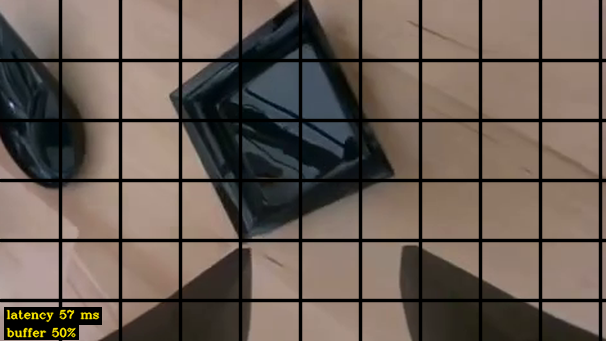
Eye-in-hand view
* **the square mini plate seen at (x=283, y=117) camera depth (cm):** 15
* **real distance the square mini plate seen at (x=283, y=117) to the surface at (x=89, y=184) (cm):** 12
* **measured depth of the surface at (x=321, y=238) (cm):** 16
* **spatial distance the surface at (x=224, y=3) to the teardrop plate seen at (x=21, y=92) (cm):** 10
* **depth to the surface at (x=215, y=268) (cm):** 9
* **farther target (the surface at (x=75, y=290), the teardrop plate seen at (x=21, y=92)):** surface at (x=75, y=290)
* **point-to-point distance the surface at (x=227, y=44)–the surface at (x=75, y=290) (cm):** 16
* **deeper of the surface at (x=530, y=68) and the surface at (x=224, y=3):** surface at (x=224, y=3)
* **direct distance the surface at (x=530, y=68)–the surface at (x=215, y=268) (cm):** 11
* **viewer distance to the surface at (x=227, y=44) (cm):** 17
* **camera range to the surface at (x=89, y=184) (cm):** 20
